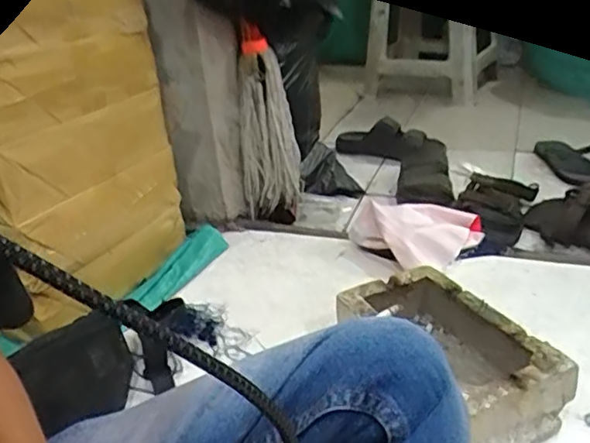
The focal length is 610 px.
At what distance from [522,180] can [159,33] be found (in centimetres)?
76.9

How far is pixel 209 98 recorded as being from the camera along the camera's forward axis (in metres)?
0.924

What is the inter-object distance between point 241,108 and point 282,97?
68mm

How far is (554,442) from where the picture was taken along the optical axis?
0.559m

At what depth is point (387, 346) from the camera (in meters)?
0.332

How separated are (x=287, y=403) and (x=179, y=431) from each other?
0.065 metres

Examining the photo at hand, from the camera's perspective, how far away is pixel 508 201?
113.4 centimetres

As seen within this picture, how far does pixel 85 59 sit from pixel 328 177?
0.621 metres

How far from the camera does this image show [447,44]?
5.815ft

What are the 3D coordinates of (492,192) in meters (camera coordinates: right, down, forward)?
(0.379, -0.056, 1.165)

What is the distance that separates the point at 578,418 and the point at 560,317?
0.169 m

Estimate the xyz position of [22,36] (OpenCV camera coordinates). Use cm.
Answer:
(-28.2, -19.2, 62.6)

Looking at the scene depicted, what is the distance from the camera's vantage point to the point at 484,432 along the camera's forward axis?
53.6 cm

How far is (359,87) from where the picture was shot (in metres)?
1.830

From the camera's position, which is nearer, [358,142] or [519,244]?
[519,244]

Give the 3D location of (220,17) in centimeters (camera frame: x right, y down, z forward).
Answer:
(-11.6, -31.6, 93.7)

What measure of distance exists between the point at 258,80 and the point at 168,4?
175mm

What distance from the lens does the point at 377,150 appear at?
149.1 cm

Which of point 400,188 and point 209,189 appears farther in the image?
point 400,188

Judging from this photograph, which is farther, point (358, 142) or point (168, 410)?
point (358, 142)

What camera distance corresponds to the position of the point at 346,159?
133.3cm

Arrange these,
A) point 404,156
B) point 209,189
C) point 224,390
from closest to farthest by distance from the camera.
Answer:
point 224,390, point 209,189, point 404,156

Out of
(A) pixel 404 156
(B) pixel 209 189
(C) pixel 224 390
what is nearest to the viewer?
(C) pixel 224 390
